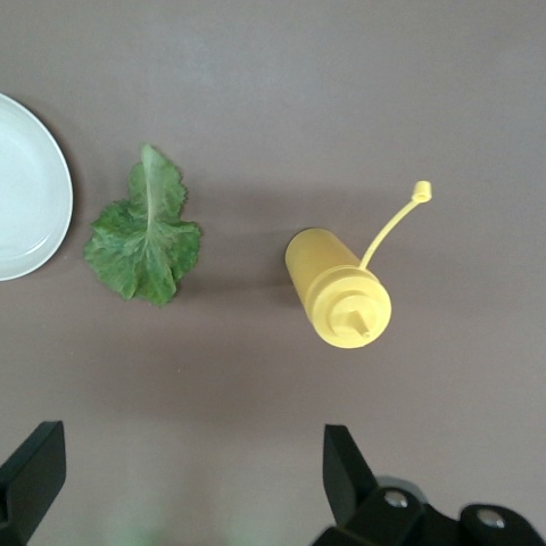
<question>Always grabbing the leftmost remaining item in view, which of the yellow squeeze bottle at (347,306) or the leaf at (142,249) gets picked second?</question>
<answer>the yellow squeeze bottle</answer>
<question>To separate the leaf at (142,249) from the yellow squeeze bottle at (347,306) by inserting the gripper between them, on which side of the yellow squeeze bottle at (347,306) does it enter in the image, left or right?</question>
<answer>left</answer>
